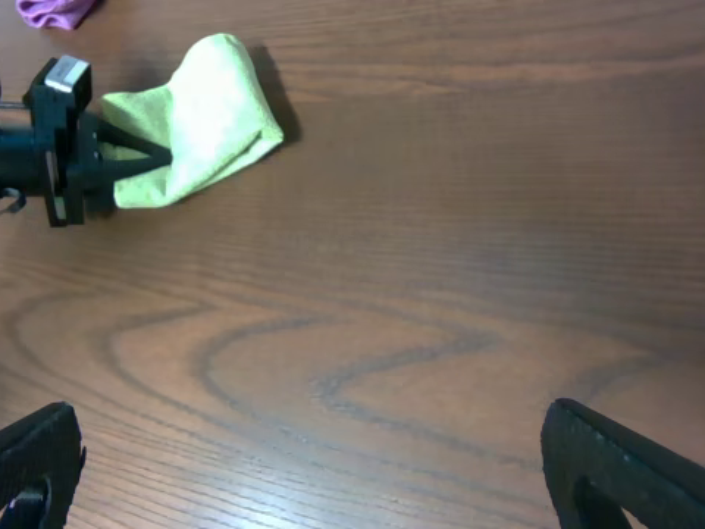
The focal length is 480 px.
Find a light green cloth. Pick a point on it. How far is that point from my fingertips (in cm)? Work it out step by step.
Where the fingertips would meet: at (303, 437), depth ≈ 9.5 cm
Light green cloth: at (201, 115), depth ≈ 37.6 cm
Ahead = object depth - fingertip depth = 37.6 - 9.5 = 28.1 cm
Right of the fingertips ≈ -8.0 cm
Down from the fingertips ≈ -15.1 cm
Total distance = √(ahead² + right² + down²) = √(28.1² + (-8.0)² + (-15.1)²) = 32.9 cm
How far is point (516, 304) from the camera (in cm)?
28.3
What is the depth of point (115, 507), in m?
0.328
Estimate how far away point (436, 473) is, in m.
0.266
